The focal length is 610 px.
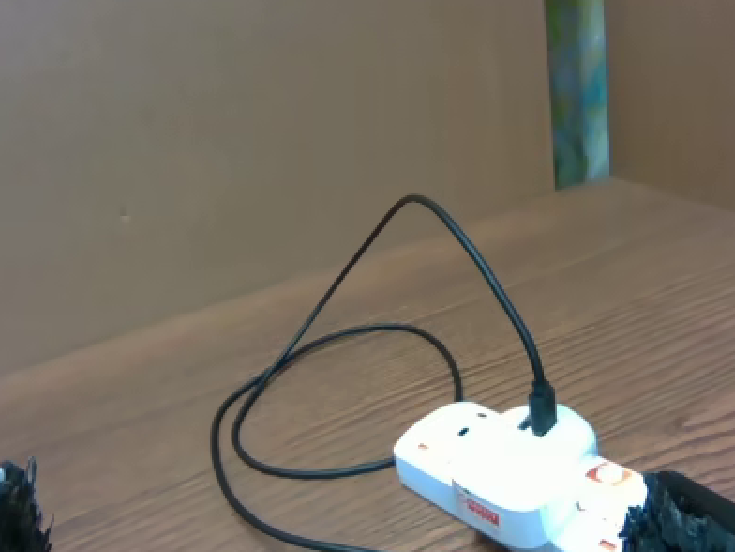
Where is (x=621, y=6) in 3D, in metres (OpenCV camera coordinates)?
(0.267, -0.282, 0.645)

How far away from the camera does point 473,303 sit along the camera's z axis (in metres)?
0.525

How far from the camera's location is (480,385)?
1.382ft

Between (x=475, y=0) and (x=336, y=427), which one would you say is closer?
(x=336, y=427)

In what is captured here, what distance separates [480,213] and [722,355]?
13.57 inches

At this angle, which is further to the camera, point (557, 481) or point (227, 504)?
point (227, 504)

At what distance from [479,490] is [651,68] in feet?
1.748

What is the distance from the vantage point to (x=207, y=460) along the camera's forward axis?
0.406 meters

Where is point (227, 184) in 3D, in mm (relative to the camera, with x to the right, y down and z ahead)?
(-138, -89, 596)

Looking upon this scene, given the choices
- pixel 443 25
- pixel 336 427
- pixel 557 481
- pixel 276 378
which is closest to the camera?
pixel 557 481

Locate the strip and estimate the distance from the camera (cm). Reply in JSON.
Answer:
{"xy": [572, 549], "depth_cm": 26.4}

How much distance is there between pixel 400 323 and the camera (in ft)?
1.705

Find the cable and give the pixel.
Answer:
(300,346)

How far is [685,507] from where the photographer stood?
3.37 inches

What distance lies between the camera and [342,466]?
1.232 ft

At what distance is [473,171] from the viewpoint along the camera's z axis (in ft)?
2.247

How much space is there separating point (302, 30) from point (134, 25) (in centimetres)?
15.1

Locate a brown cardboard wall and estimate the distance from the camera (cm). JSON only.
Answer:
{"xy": [130, 134], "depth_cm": 55.1}

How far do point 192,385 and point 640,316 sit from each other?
354mm

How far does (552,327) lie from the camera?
1.541ft
